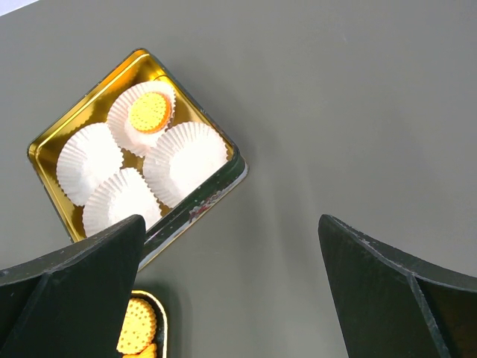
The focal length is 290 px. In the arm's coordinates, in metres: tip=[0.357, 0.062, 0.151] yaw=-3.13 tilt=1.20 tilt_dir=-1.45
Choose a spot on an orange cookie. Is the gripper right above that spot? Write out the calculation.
Orange cookie: pixel (150, 112)
Where the gripper would land: (270, 245)
Offset right in the image ≈ -0.127 m
Offset up in the image ≈ 0.144 m
Image right, in the arm's axes = (cos(yaw), sin(yaw)) = (cos(-3.13), sin(-3.13)) = (-1.000, -0.012)
Image up, in the arm's axes = (-sin(yaw), cos(yaw)) = (0.012, -1.000)
Move = offset right * image right + offset up * image up = -0.127 * (-1.000, -0.012) + 0.144 * (0.012, -1.000) = (0.129, -0.142) m
Target = tip + move = (0.357, 0.062) + (0.129, -0.142) = (0.486, -0.080) m
Distance to move = sqrt(0.129^2 + (-0.142)^2) = 0.192 m
Lined up (within 0.02 m)? 0.192 >= 0.02, so no
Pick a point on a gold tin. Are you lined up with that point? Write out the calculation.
Gold tin: pixel (139, 67)
Where the gripper would land: (270, 245)
Offset right in the image ≈ -0.134 m
Offset up in the image ≈ 0.191 m
Image right, in the arm's axes = (cos(yaw), sin(yaw)) = (cos(-3.13), sin(-3.13)) = (-1.000, -0.012)
Image up, in the arm's axes = (-sin(yaw), cos(yaw)) = (0.012, -1.000)
Move = offset right * image right + offset up * image up = -0.134 * (-1.000, -0.012) + 0.191 * (0.012, -1.000) = (0.136, -0.189) m
Target = tip + move = (0.357, 0.062) + (0.136, -0.189) = (0.493, -0.127) m
Distance to move = sqrt(0.136^2 + (-0.189)^2) = 0.233 m
Lined up (within 0.02 m)? 0.233 >= 0.02, so no
